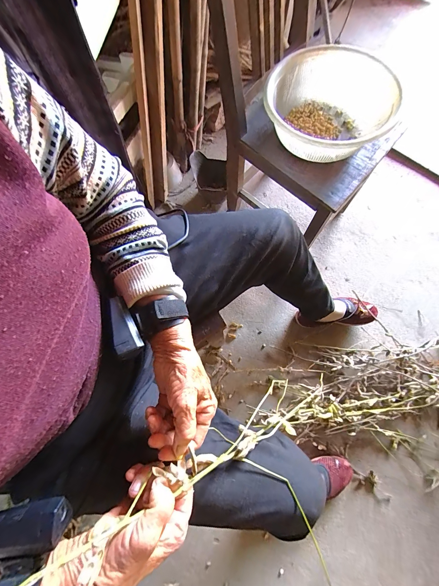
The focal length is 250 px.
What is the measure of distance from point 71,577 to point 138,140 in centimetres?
99.2

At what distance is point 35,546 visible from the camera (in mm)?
214

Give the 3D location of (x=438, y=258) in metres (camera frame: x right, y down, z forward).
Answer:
(0.756, -0.120, 0.866)

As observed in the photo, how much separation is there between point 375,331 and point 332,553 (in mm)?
597

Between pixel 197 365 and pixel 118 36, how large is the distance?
3.353ft

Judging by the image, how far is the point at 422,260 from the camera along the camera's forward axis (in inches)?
33.78

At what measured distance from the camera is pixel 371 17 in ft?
4.024

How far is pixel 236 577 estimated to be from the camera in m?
0.629

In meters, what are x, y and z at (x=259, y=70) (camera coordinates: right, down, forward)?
(0.097, -0.536, 0.604)

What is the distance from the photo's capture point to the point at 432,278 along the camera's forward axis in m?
0.837

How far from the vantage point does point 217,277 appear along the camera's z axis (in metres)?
0.420

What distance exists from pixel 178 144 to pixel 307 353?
88.8 cm

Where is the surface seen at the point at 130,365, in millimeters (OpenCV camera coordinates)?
(-114, 92, 321)

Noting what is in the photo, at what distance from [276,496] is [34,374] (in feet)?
0.959

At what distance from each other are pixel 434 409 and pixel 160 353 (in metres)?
0.829

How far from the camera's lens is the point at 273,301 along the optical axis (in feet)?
2.692

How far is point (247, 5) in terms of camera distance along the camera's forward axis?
0.521 m

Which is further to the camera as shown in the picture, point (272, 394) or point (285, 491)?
point (272, 394)

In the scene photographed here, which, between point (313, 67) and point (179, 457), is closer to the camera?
point (179, 457)

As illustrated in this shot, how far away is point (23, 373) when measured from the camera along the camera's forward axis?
0.594ft

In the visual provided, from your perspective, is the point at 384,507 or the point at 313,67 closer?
the point at 313,67

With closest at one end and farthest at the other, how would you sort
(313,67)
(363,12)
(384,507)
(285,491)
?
(285,491) < (313,67) < (384,507) < (363,12)

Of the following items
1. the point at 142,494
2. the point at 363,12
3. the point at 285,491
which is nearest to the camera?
the point at 142,494
